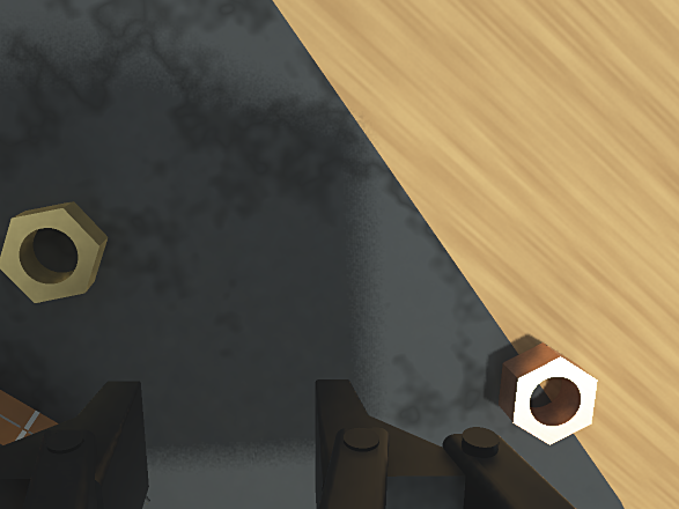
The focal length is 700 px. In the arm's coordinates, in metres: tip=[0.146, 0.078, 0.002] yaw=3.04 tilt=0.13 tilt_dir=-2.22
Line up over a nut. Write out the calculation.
Nut: at (34, 271)
Spot straight below the gripper: (232, 366)
Offset right in the image ≈ -0.035 m
Offset up in the image ≈ 0.022 m
Image right, in the arm's axes = (cos(yaw), sin(yaw)) = (cos(3.04), sin(3.04)) = (-0.995, 0.101)
Image up, in the arm's axes = (-sin(yaw), cos(yaw)) = (-0.101, -0.995)
Move = offset right · image right + offset up · image up = -0.035 · (-0.995, 0.101) + 0.022 · (-0.101, -0.995) = (0.033, -0.025) m
New position = tip + move = (0.146, 0.078) + (0.033, -0.025) = (0.179, 0.053) m
Length of the move = √(0.033² + (-0.025)²) = 0.041 m
Lined up already (within 0.02 m)? 0.041 ≥ 0.02, so no
